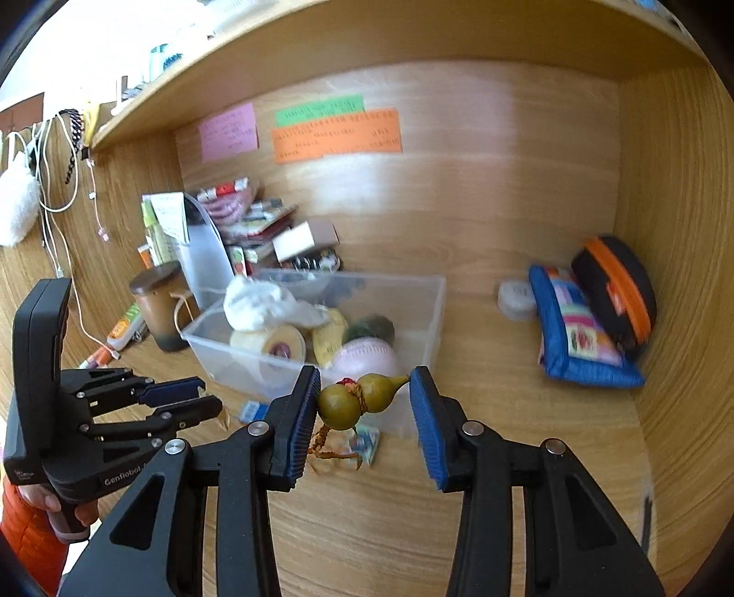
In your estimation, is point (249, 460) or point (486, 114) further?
point (486, 114)

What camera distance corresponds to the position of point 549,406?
0.225 meters

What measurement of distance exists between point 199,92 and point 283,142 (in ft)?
0.553

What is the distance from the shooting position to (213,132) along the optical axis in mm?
404

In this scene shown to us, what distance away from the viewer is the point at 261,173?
1.403 ft

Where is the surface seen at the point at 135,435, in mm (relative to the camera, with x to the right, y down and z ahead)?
(-129, 73, 109)

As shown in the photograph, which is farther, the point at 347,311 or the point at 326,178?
the point at 326,178

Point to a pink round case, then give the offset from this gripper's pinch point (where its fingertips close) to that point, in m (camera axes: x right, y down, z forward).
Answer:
[368,358], offset (0.004, 0.006, 0.099)

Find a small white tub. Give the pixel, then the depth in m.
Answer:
(515, 298), 0.344 m

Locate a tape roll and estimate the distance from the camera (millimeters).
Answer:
[270, 344], 262 millimeters

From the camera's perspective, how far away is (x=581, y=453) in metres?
0.171

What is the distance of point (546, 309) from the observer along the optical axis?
0.271 metres

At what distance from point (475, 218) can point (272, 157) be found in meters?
0.332

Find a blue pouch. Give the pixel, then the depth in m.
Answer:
[577, 336], 0.216 m

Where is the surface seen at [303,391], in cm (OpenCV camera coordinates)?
(-2.2, 3.2, 10.0)

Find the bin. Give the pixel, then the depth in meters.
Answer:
(427, 294), 0.316 meters

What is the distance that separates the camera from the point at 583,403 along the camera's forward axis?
21.5cm

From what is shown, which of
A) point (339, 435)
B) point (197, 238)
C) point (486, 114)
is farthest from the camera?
point (197, 238)

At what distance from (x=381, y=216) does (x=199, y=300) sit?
353 millimetres

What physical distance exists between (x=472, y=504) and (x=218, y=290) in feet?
1.518

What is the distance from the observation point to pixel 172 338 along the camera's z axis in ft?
1.122

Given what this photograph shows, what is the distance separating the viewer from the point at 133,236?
0.398 meters

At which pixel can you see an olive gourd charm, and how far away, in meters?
(362,400), 0.110 meters
